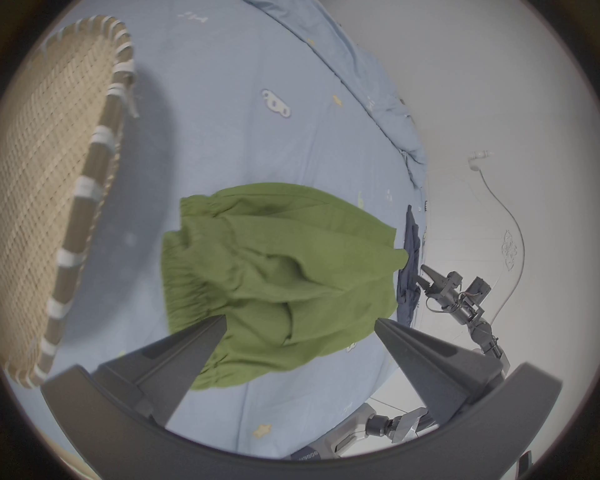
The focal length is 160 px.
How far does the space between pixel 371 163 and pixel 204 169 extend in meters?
0.383

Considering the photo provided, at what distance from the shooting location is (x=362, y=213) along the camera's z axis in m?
0.305

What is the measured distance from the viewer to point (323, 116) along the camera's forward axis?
0.250 m

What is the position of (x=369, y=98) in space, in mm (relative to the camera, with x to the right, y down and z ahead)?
(208, -423, 362)

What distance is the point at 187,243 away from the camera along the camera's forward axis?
0.104m

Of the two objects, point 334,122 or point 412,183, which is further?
point 412,183

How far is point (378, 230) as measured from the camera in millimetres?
363

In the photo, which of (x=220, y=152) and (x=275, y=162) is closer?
(x=220, y=152)

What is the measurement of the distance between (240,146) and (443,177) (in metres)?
1.375

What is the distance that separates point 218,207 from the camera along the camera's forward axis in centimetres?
12.9

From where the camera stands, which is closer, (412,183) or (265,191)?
(265,191)

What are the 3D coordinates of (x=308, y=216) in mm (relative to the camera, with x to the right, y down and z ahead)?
(10, -30, 208)

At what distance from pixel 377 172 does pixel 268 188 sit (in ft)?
1.168

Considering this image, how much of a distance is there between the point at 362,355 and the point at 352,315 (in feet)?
0.703

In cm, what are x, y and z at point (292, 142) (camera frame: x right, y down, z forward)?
(-1.1, -13.5, 20.2)

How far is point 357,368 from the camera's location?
330 millimetres

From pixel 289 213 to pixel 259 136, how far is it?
0.103 meters

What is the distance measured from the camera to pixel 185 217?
11.0 cm

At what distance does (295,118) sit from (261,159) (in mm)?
102

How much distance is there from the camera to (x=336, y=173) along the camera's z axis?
26.8cm

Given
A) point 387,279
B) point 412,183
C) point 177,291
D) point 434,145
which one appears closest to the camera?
point 177,291

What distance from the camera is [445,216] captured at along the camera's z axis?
832 mm

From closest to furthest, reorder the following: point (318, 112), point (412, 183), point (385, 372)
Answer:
point (318, 112), point (385, 372), point (412, 183)
